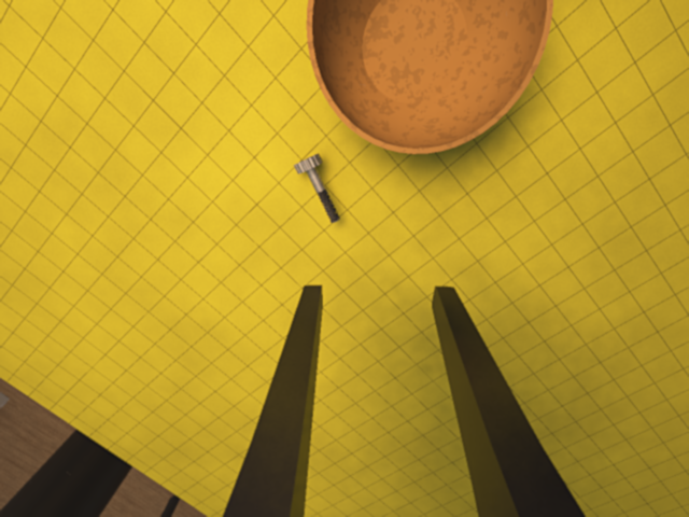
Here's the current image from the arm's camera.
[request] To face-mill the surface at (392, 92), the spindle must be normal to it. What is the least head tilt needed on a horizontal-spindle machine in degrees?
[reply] 89
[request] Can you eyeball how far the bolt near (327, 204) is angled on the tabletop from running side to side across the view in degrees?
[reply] 65
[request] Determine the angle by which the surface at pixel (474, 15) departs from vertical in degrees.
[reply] 48
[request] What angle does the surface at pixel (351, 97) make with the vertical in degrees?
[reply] 33
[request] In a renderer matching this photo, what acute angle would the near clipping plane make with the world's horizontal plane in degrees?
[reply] 23
